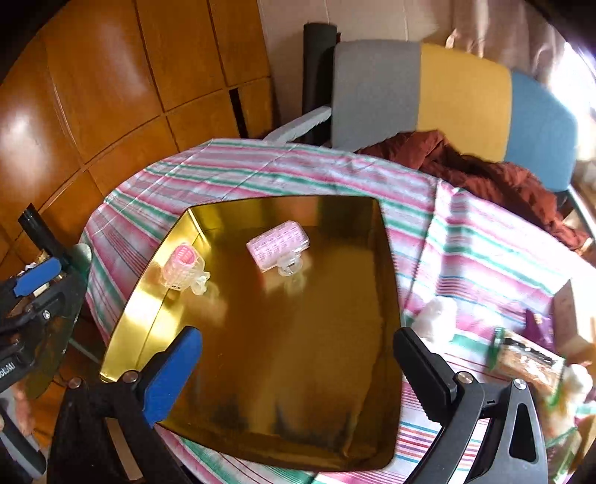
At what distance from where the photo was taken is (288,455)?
14.2cm

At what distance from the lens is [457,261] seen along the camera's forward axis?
0.246 meters

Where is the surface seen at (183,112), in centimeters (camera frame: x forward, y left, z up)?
(74.4, 48.9, 64.0)

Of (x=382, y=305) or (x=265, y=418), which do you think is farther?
(x=382, y=305)

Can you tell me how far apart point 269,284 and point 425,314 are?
0.563 feet

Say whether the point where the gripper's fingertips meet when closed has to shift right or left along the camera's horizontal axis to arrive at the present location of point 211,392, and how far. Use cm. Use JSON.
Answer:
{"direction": "left", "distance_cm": 8.4}

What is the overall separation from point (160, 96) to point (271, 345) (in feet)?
3.246

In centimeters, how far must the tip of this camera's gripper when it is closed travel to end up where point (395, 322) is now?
9.2

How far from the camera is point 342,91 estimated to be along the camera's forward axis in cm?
76.3

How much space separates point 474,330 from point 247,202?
32.2 cm

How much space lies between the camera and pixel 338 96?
788 mm

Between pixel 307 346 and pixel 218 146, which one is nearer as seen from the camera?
pixel 307 346

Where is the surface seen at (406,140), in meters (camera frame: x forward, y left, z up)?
(0.462, -0.269, 0.295)

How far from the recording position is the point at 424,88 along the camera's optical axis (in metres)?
0.572

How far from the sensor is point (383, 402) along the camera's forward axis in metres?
0.161

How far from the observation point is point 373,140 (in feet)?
2.716

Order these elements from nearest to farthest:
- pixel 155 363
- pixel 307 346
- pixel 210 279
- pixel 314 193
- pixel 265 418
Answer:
pixel 155 363, pixel 265 418, pixel 307 346, pixel 210 279, pixel 314 193

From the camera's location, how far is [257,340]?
0.220 meters

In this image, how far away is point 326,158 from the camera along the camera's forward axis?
45.2cm

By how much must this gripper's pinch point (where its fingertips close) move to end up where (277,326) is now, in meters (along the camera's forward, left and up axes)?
(0.098, 0.021, -0.030)

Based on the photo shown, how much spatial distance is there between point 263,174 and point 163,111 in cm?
67.5

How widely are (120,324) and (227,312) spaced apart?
129 millimetres

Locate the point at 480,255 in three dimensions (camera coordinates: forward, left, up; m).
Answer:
(0.242, -0.254, 0.007)

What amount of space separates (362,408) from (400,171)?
1.329 ft

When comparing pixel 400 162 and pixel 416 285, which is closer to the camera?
pixel 416 285

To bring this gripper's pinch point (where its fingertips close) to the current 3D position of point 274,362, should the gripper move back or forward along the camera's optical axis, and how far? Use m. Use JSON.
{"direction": "forward", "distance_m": 0.073}

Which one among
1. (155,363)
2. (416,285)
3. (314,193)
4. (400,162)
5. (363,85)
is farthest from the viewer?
(363,85)
